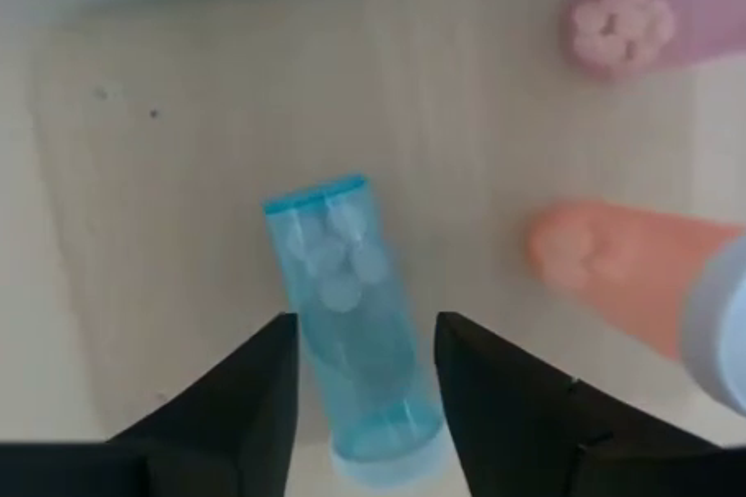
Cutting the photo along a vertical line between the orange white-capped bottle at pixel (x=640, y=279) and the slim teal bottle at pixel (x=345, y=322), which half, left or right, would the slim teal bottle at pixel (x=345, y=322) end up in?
left
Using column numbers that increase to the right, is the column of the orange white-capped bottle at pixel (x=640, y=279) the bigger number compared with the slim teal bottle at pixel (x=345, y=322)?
yes
